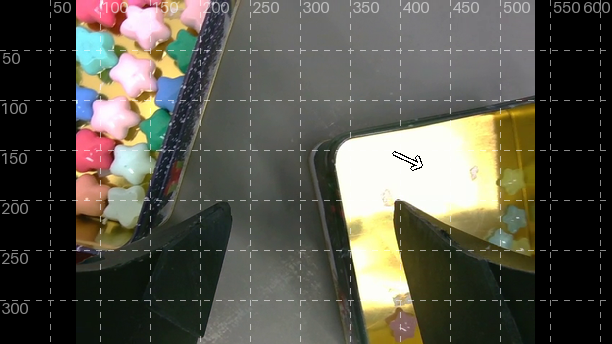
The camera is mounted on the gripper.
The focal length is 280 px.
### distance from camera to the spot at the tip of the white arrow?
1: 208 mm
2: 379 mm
1

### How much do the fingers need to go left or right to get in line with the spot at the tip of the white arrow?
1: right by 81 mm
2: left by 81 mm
1

